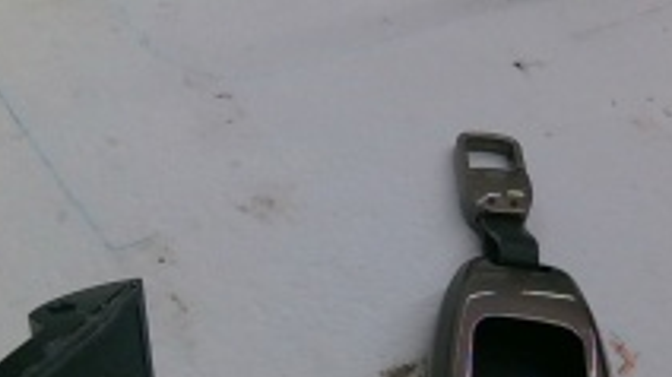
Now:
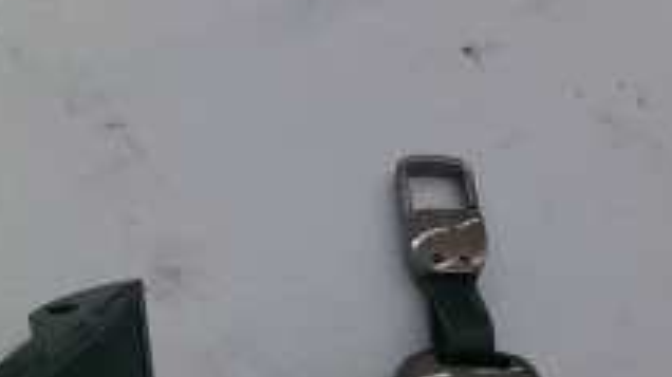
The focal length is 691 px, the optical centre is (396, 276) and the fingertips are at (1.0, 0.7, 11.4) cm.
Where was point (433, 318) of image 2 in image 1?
[487, 244]
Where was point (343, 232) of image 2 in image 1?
[411, 184]
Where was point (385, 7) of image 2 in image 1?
[448, 29]
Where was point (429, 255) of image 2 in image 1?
[484, 198]
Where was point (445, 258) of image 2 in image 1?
[497, 201]
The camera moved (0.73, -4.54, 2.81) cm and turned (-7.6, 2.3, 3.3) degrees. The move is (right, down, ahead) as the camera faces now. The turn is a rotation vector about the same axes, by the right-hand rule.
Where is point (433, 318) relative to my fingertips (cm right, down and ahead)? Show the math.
Match in image 1: (487, 244)
Lens distortion: small
With the camera's turn undone = (487, 244) rotated by (7.6, -2.3, -3.3) degrees = (455, 147)
Shift in y = 147 - 318 = -171 px
Pixels from centre = 147 - 276 = -129 px
Depth = (focal length · move down - pixels from centre · move ahead) / shift = (691 · (-4.54) - (-129) · 2.81) / (-171) = (-3137.14 - (-362.49)) / (-171) = -2774.65 / (-171) = 16.2 cm
Right of the camera = (x - centre x) · depth / focal length = (433 - 396) · 16.2 / 691 = 0.9 cm
Down from the camera = (y - centre y) · depth / focal length = (318 - 276) · 16.2 / 691 = 1.0 cm
From the fingertips = (right, down, depth) - fingertips = (0.9, 1.0, 16.2) - (1.0, 0.7, 11.4) = (-0.1, 0.3, 4.8) cm
Between the fingers? no
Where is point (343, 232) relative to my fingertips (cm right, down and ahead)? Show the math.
Match in image 1: (411, 184)
Lens distortion: small
With the camera's turn undone = (411, 184) rotated by (7.6, -2.3, -3.3) degrees = (375, 89)
Shift in y = 89 - 232 = -143 px
Pixels from centre = 89 - 276 = -187 px
Depth = (focal length · move down - pixels from centre · move ahead) / shift = (691 · (-4.54) - (-187) · 2.81) / (-143) = (-3137.14 - (-525.47)) / (-143) = -2611.67 / (-143) = 18.3 cm
Right of the camera = (x - centre x) · depth / focal length = (343 - 396) · 18.3 / 691 = -1.4 cm
Down from the camera = (y - centre y) · depth / focal length = (232 - 276) · 18.3 / 691 = -1.2 cm
From the fingertips = (right, down, depth) - fingertips = (-1.4, -1.2, 18.3) - (1.0, 0.7, 11.4) = (-2.4, -1.9, 6.9) cm
Between the fingers? no
